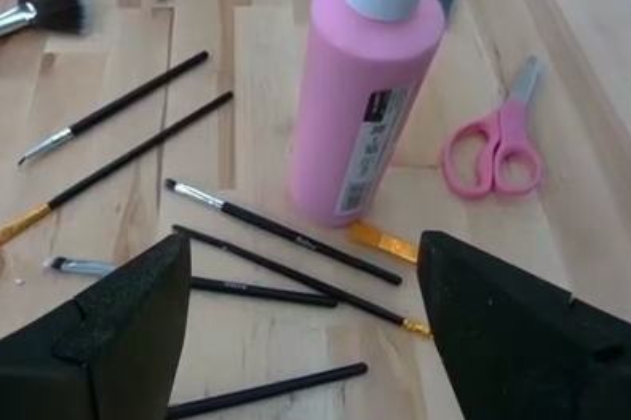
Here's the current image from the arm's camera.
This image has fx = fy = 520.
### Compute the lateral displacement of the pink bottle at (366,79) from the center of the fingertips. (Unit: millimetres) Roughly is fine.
right 28

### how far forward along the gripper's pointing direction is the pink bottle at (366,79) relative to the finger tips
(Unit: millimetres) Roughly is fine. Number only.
91

